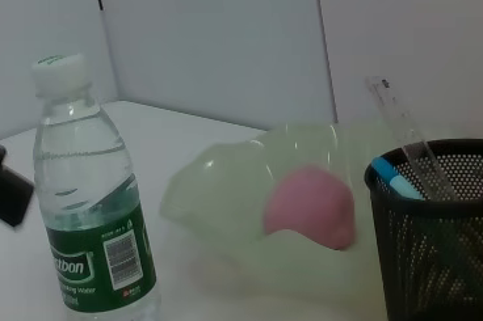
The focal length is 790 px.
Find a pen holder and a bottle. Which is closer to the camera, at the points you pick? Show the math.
Pen holder: at (452, 253), depth ≈ 36.9 cm
Bottle: at (87, 188), depth ≈ 45.5 cm
Depths: 36.9 < 45.5
Closer: pen holder
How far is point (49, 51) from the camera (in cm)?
102.4
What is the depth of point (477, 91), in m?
0.61
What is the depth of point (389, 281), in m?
0.40
